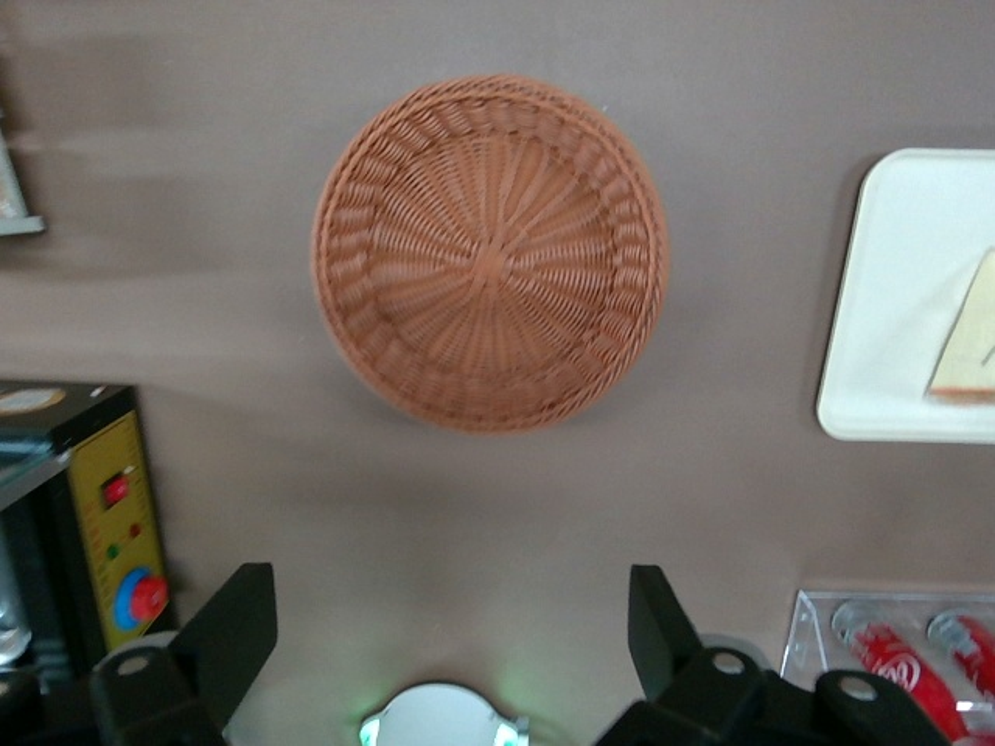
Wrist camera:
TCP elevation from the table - 16.5in.
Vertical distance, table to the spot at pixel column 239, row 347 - 0.0in.
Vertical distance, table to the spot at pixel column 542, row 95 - 2.3in.
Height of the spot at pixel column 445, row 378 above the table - 0.8in.
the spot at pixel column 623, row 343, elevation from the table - 2.2in.
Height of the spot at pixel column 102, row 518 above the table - 3.4in.
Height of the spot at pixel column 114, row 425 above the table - 1.7in.
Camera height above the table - 21.9in.
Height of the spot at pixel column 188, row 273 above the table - 0.0in.
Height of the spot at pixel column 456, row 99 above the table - 2.2in.
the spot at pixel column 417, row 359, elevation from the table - 0.7in.
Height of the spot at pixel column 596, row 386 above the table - 2.2in.
